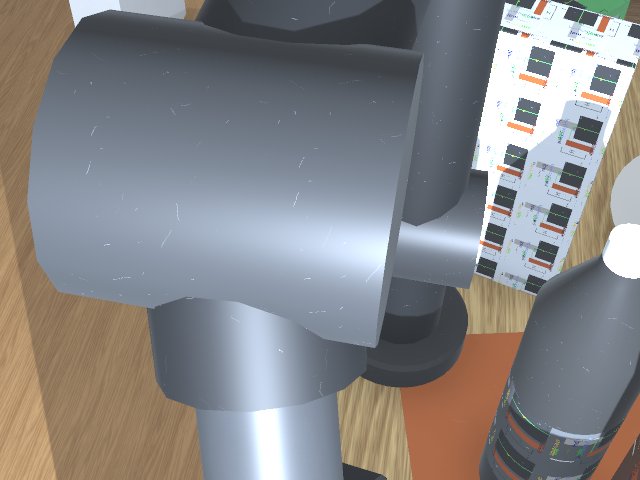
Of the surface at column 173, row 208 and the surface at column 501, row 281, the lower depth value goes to the surface at column 173, row 208.
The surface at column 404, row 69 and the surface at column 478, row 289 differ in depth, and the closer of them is the surface at column 404, row 69.
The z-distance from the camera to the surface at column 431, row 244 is 665 millimeters.
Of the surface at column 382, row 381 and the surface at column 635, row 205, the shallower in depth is the surface at column 382, row 381.
